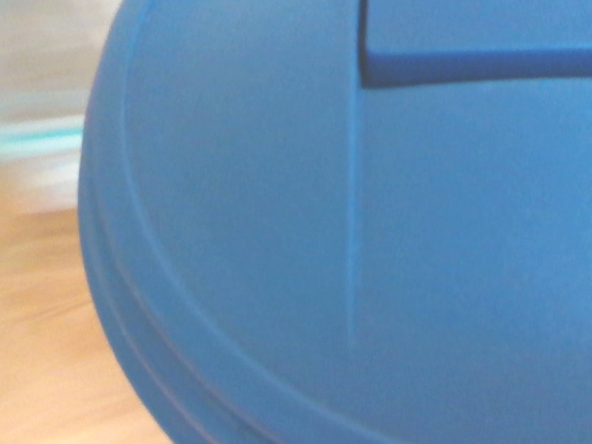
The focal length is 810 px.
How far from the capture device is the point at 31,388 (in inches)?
15.17

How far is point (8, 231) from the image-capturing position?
0.420 meters

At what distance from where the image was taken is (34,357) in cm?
39.2

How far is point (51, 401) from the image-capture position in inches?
15.03

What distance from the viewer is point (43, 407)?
15.01 inches
